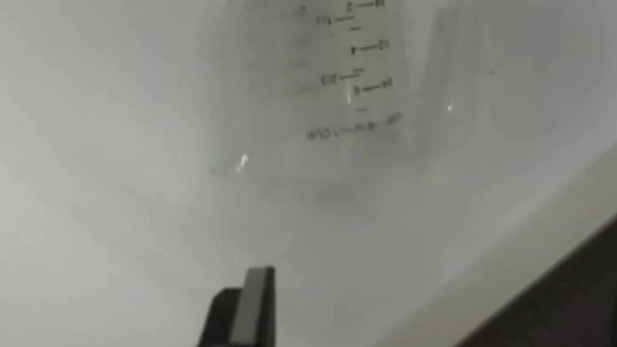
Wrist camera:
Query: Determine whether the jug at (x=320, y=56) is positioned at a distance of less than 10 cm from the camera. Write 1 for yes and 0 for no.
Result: 0
